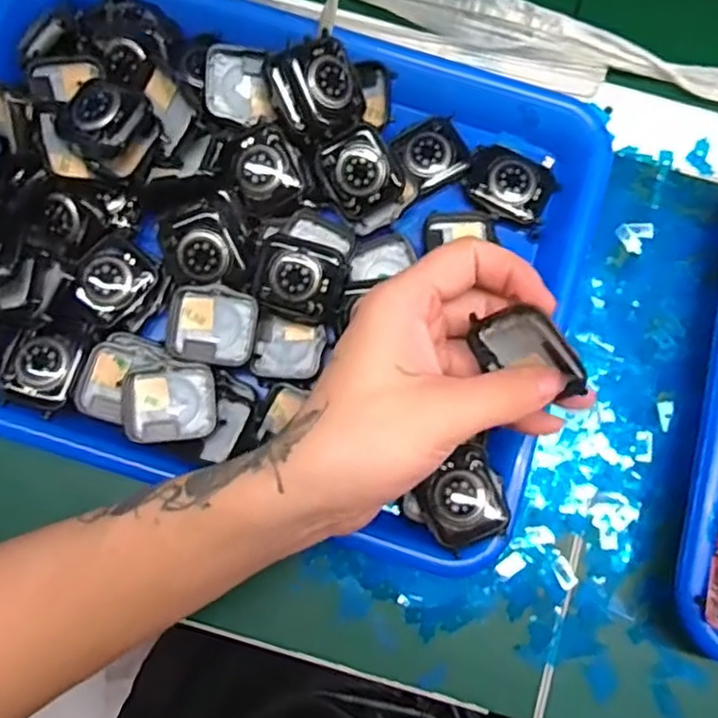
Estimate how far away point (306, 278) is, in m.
0.32
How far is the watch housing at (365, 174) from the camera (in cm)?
34.0
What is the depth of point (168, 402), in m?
0.31
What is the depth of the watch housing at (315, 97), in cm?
33.6
